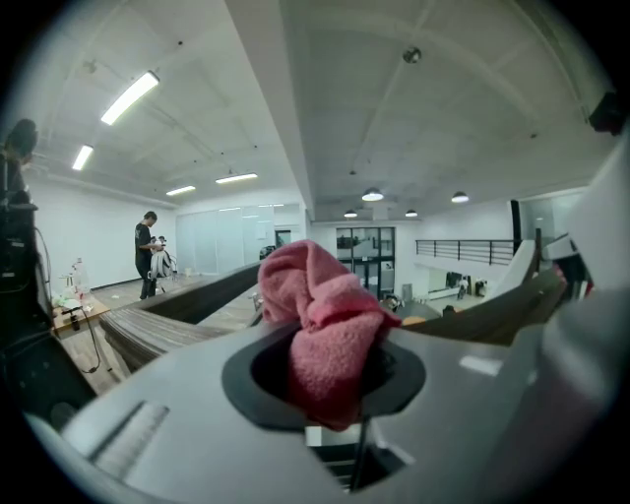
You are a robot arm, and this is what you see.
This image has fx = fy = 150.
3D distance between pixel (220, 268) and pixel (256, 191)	115 in.
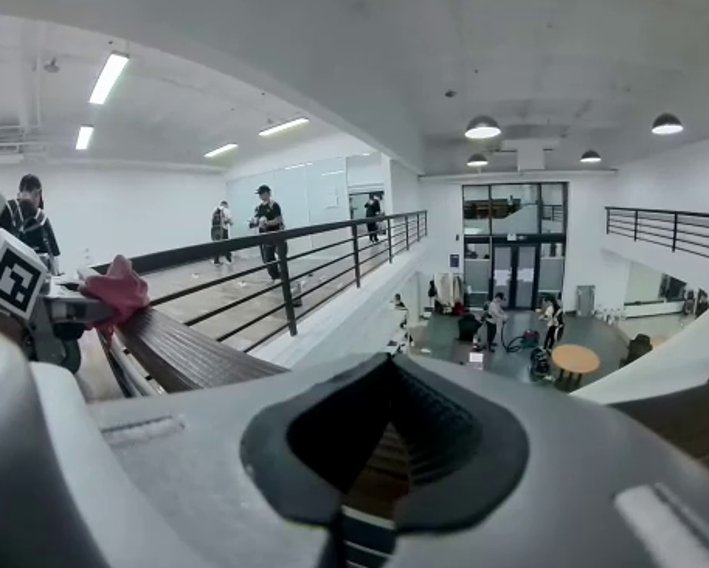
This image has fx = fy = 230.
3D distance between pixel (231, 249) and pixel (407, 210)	191 in.
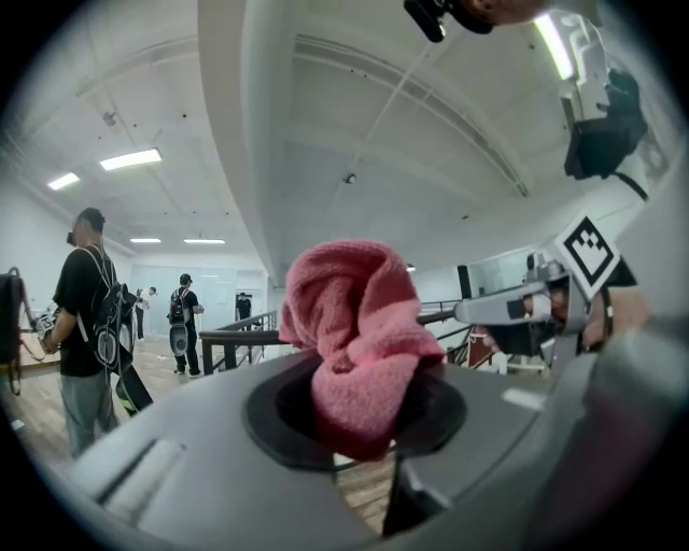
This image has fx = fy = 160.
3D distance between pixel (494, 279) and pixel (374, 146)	256 in.
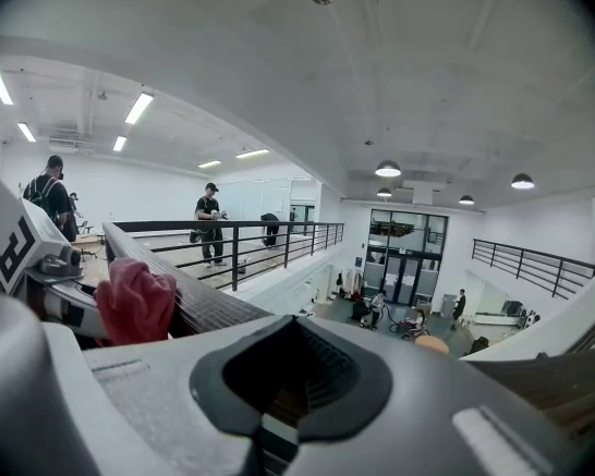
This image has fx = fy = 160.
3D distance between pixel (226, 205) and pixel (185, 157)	103 in.
